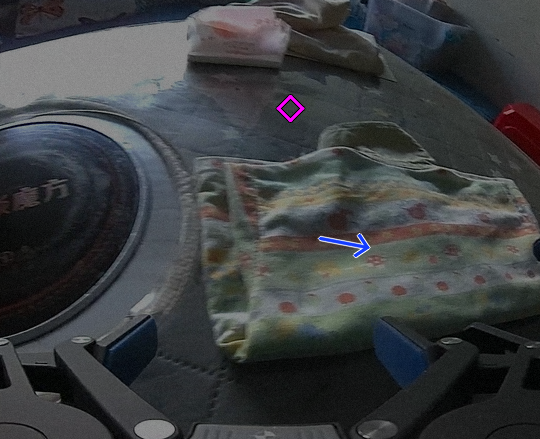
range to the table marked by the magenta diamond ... 15.5 inches
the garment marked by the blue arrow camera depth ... 9.7 inches
